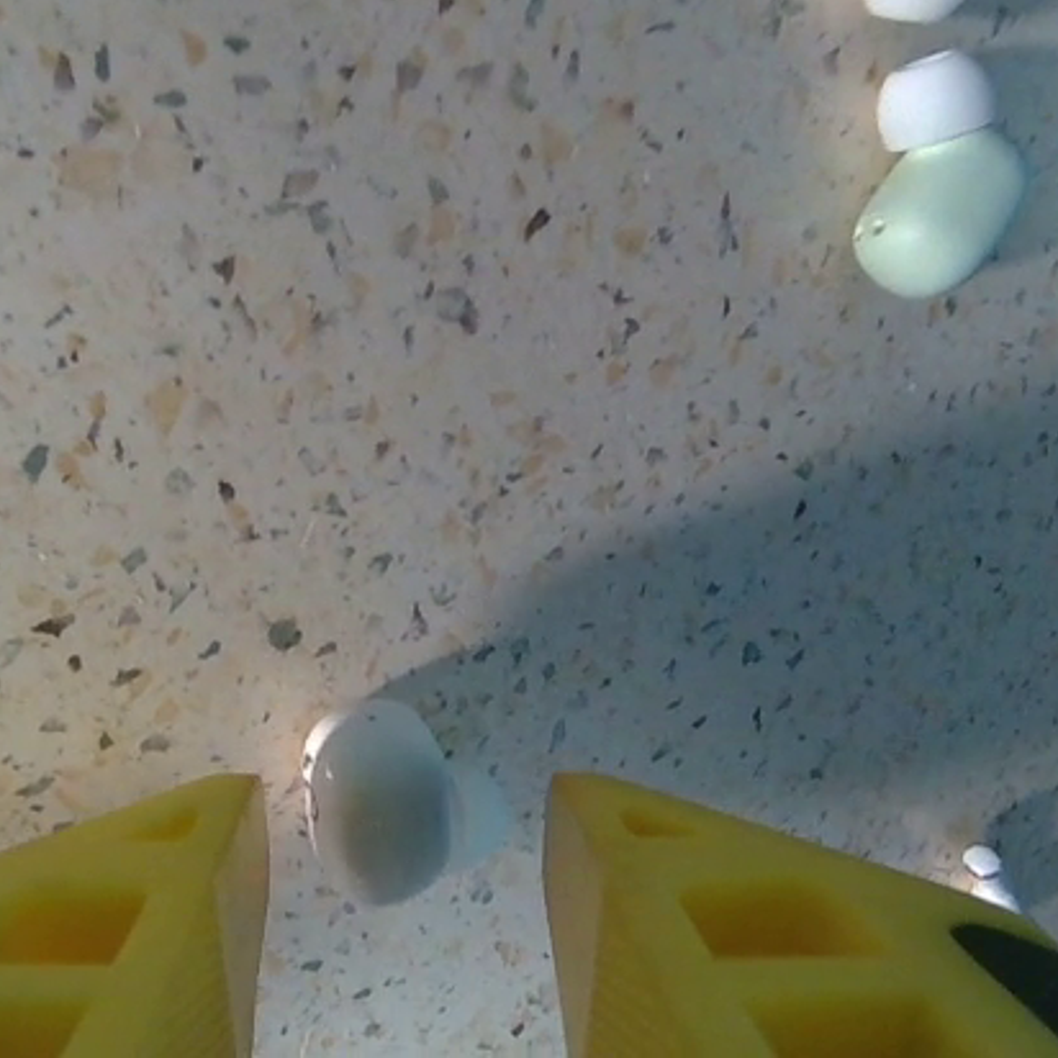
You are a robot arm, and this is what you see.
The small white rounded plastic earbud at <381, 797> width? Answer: It measures about 0.016 m.
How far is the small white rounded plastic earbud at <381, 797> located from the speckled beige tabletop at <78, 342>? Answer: roughly 0.053 m
